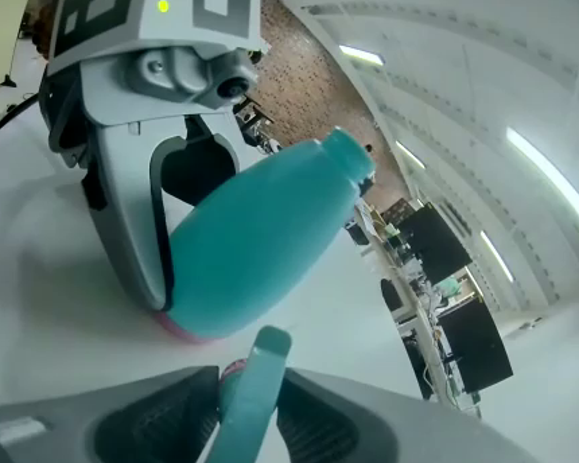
<question>How much distance separates the camera from the surface at (422, 271)?
Options: 80 centimetres | 147 centimetres | 44 centimetres</question>
<answer>147 centimetres</answer>
<question>How much distance separates the camera from the surface at (362, 217)?
Options: 163 centimetres | 89 centimetres</question>
<answer>163 centimetres</answer>
<question>How much distance separates the camera from the surface at (350, 256)?
Options: 84 centimetres | 130 centimetres | 202 centimetres | 54 centimetres</question>
<answer>54 centimetres</answer>
